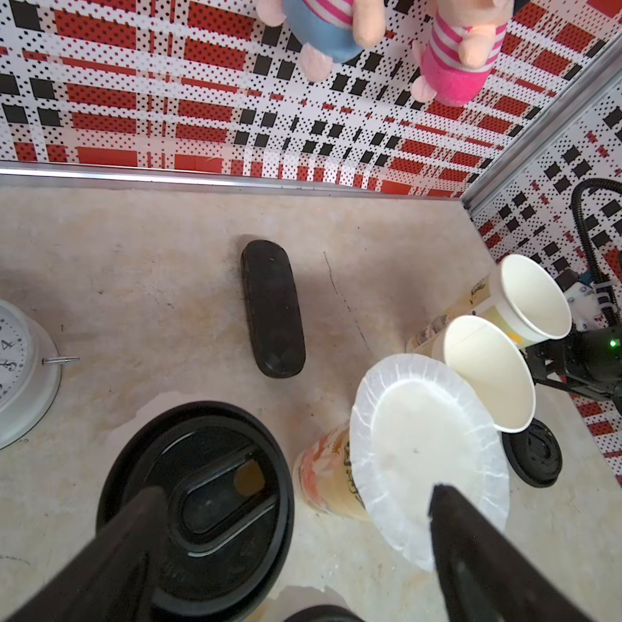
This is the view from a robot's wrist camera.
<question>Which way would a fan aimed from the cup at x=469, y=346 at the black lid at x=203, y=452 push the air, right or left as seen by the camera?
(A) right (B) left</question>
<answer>B</answer>
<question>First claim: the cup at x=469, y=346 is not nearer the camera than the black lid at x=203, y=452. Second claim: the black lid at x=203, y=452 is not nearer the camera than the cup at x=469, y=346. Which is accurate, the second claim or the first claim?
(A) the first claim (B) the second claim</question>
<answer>A</answer>
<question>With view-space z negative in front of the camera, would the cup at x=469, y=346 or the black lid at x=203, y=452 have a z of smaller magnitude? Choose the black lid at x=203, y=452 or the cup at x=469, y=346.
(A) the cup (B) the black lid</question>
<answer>B</answer>
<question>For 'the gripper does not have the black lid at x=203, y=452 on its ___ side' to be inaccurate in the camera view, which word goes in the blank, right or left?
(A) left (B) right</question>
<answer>A</answer>
